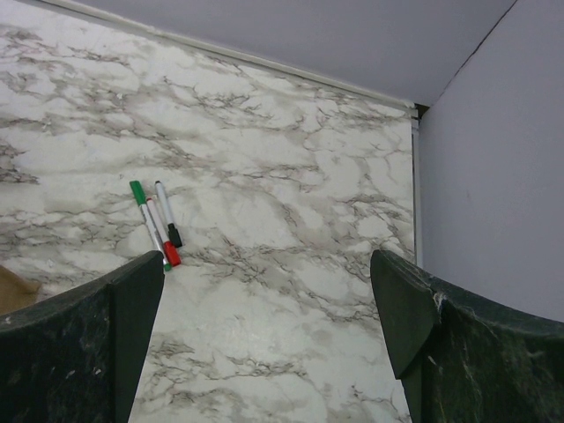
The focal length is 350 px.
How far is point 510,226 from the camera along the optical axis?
429 mm

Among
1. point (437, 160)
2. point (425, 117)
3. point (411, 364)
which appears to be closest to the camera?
point (411, 364)

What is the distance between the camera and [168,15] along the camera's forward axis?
62.5 centimetres

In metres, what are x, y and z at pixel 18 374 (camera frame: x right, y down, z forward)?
(-0.050, 0.030, 0.064)

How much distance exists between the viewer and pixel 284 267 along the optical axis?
488 mm

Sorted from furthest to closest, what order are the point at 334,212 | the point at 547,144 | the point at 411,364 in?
the point at 334,212 → the point at 547,144 → the point at 411,364

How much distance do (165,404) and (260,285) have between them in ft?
0.578

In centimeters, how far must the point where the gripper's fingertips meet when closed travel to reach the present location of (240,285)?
32.8

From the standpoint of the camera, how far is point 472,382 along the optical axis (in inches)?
2.86

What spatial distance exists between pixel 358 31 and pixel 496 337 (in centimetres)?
64.3

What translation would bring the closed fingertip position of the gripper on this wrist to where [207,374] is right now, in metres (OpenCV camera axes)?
(-0.084, 0.173, 0.260)

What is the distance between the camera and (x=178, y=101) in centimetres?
57.4

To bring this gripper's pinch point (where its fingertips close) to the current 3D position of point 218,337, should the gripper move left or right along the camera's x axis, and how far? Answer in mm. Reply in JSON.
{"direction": "left", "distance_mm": 75}

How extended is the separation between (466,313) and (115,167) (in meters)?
0.515

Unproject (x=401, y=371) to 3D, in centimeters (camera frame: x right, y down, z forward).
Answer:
(3.9, 5.2, 11.4)

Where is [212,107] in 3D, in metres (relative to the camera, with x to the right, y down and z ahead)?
(-0.119, -0.179, 0.584)

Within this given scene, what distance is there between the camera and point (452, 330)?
81mm

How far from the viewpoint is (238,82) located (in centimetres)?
62.0

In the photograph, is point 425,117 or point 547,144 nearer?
point 547,144

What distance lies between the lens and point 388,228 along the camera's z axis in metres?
0.553

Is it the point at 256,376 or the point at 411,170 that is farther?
the point at 411,170

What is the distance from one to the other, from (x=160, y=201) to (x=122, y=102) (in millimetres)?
192

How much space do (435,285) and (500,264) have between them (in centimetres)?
40.4

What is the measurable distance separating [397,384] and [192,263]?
1.031ft

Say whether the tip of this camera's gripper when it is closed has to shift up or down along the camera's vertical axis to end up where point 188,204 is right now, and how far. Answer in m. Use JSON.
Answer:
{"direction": "up", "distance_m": 0.030}

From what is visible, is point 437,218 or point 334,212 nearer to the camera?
point 334,212

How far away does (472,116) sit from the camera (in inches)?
22.02
